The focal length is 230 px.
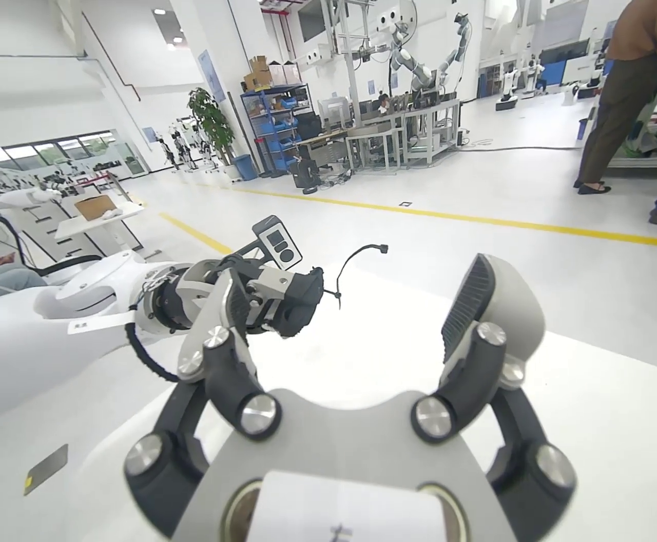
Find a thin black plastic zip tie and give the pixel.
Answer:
(346, 267)

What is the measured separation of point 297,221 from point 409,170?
207.8 centimetres

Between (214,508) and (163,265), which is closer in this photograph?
(214,508)

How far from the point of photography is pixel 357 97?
384.6cm

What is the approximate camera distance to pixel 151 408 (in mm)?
397

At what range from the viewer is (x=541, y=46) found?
4209mm

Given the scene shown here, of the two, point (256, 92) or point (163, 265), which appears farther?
point (256, 92)

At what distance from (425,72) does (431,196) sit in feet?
6.010

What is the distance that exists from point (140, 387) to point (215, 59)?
16.497ft

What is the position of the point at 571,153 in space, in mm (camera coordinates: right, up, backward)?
(2803, 1255, -2878)

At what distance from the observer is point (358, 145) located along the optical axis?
4.081m

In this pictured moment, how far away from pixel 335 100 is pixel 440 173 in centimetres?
219.1

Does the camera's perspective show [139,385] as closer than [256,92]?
Yes

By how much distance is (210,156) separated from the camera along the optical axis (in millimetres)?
5479

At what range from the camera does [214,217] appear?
3.358 meters

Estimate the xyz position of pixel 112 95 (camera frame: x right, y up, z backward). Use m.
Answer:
(-4.976, 3.336, -4.805)

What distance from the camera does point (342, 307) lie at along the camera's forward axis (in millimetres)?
524

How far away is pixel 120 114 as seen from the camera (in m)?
4.962
